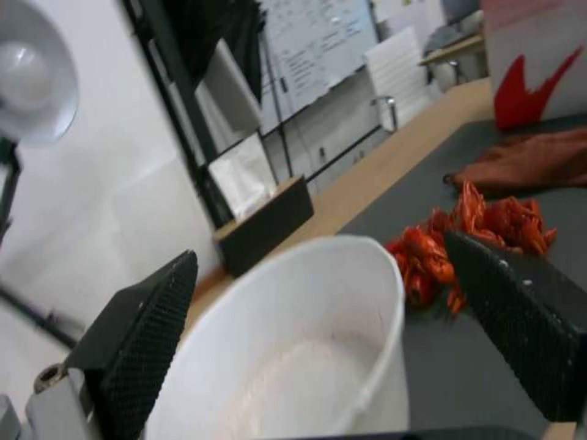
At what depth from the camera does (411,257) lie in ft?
1.13

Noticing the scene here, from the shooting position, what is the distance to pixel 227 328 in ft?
1.19

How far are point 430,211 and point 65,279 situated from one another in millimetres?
709

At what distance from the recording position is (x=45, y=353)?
613 millimetres

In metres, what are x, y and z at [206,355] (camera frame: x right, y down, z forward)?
(-0.093, 0.112, 0.334)

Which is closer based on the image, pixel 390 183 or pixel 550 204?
pixel 550 204

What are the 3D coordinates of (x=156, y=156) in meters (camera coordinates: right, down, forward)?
(-0.298, -0.108, 0.667)

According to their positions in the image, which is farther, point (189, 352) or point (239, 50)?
point (239, 50)

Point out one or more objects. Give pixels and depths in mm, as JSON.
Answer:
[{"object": "rust-red towel", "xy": [526, 161], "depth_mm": 403}, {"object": "white container", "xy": [293, 342], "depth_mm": 380}]

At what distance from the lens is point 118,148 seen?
637 millimetres

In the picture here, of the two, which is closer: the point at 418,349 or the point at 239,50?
the point at 418,349

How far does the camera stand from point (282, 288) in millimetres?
384

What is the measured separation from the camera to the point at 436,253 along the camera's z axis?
321 millimetres

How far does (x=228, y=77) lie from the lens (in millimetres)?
1290

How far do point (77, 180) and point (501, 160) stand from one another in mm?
764

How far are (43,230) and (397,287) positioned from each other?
0.68 m

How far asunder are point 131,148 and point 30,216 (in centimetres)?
20.6

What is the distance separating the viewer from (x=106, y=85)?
2.024 feet
